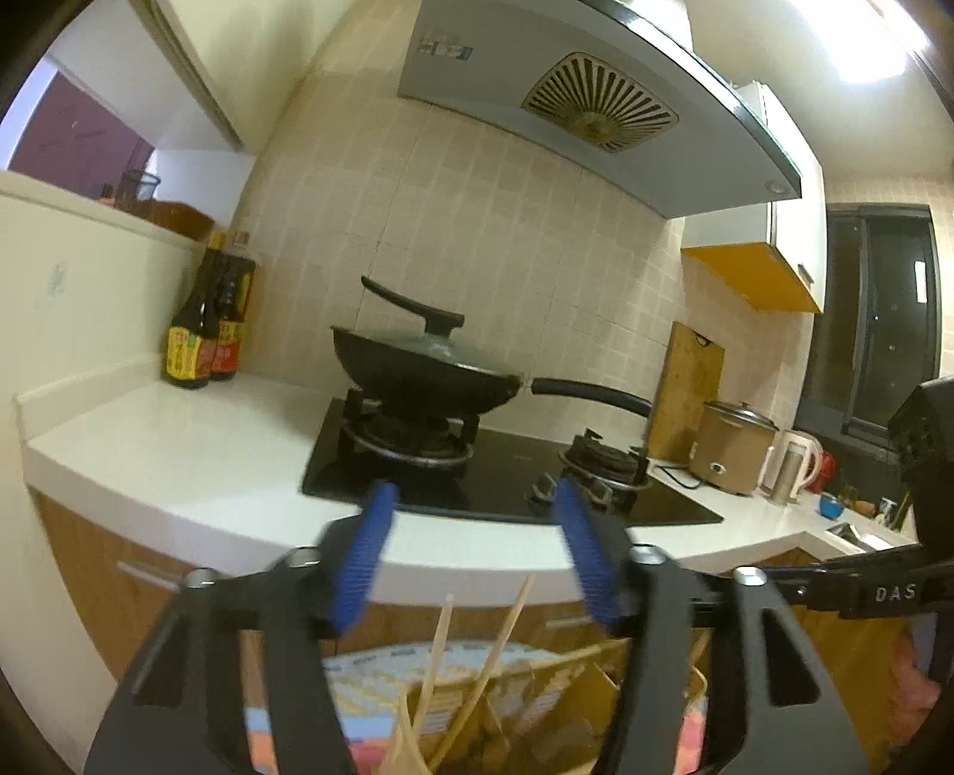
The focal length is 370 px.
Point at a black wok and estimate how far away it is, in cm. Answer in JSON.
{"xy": [429, 375], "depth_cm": 46.3}
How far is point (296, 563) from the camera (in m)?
0.074
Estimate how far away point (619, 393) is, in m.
0.484
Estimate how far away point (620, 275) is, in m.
0.976
